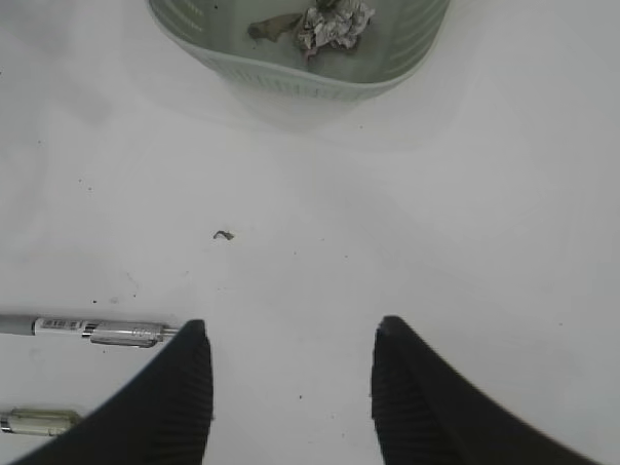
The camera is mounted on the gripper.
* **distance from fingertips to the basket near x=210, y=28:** 0.270 meters
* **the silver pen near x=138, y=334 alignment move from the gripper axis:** 0.096 meters to the left, then 0.129 meters down
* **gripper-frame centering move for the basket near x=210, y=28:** 0.046 meters to the left, then 0.054 meters up
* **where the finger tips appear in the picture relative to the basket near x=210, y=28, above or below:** below
